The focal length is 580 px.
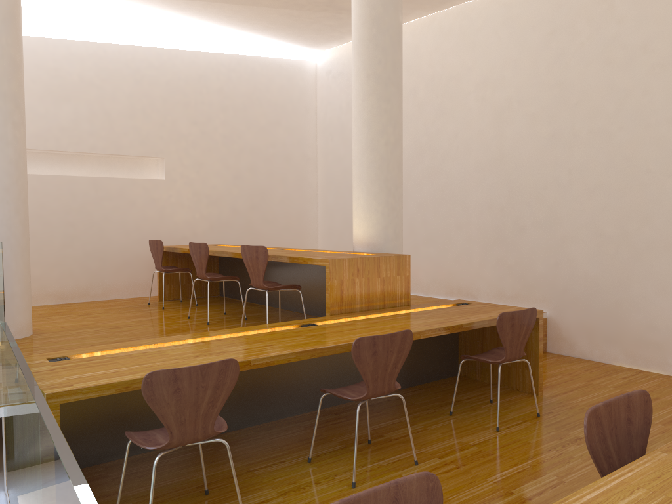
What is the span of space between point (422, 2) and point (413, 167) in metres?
1.76

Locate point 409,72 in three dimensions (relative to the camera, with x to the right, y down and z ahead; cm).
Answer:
(86, -208, 676)

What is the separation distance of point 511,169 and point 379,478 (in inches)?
149

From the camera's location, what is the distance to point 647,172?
185 inches

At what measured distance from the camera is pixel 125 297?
6701 millimetres

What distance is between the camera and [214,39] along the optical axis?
7.39 metres

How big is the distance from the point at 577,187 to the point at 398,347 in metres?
3.15

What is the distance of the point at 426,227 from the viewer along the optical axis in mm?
6633

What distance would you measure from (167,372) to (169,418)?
0.60 ft

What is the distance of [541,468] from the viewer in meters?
2.89

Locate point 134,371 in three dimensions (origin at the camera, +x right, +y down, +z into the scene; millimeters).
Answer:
(-854, 504, 2462)

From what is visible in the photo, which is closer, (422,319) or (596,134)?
(422,319)

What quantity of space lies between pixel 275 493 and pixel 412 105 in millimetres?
5095

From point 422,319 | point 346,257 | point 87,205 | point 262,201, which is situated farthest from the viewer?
point 262,201

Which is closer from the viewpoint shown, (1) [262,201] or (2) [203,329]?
(2) [203,329]

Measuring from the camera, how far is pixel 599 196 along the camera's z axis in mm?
5013

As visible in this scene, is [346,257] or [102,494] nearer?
[102,494]

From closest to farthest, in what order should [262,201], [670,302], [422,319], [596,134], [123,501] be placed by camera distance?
[123,501]
[422,319]
[670,302]
[596,134]
[262,201]

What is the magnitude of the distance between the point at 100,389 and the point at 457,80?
5.10m

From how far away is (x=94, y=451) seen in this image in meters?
2.96

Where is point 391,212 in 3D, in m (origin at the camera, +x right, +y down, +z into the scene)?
(0.46, -0.32, 4.80)

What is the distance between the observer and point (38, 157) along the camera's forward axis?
6.30m

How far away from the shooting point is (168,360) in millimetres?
2646
